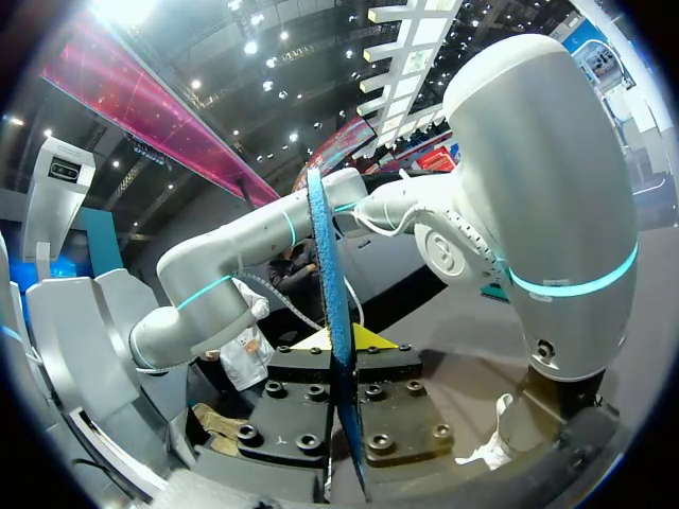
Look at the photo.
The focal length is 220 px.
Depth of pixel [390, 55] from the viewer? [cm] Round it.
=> 427
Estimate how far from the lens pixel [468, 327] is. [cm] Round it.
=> 57
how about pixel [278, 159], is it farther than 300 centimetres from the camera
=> yes
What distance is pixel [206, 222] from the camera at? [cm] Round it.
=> 550
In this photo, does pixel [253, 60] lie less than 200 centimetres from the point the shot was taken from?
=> no
